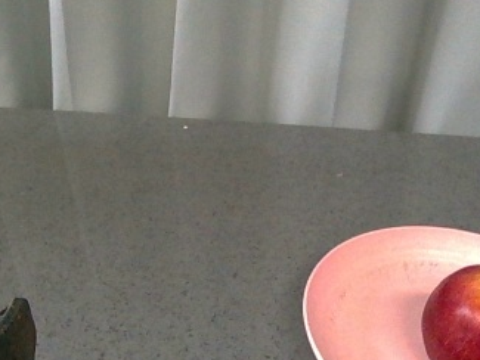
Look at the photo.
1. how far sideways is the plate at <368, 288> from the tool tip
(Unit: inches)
4.6 inches to the right
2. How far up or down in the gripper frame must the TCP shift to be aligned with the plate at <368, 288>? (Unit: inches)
8.8 inches down
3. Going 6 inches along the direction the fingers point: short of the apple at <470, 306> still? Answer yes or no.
Yes
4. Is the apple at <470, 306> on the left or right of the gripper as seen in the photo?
Right
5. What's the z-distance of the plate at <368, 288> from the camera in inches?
18.4 inches
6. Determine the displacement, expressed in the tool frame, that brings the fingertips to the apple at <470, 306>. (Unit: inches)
5.9 inches to the right, 6.6 inches down and 7.9 inches forward
